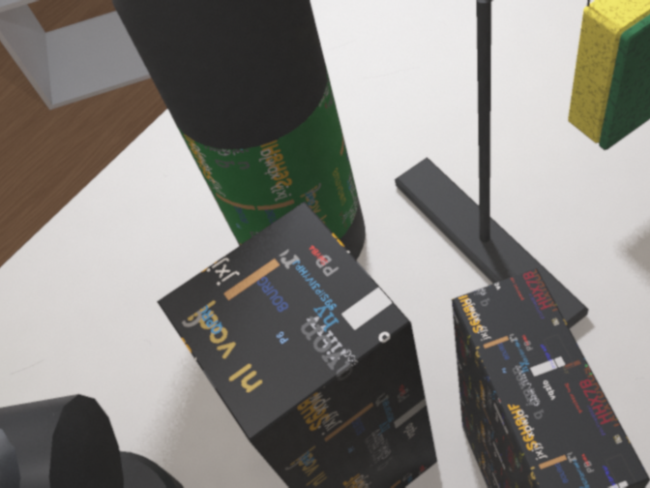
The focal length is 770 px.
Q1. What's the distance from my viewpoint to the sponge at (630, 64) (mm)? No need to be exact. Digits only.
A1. 396

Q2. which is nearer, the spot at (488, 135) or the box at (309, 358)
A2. box at (309, 358)

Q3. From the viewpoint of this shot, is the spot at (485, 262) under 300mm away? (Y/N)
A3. N

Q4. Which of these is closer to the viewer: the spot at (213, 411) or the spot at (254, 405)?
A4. spot at (254, 405)

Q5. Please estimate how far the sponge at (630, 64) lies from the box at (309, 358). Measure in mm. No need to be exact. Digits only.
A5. 238

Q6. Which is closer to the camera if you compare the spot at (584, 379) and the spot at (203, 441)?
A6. spot at (584, 379)

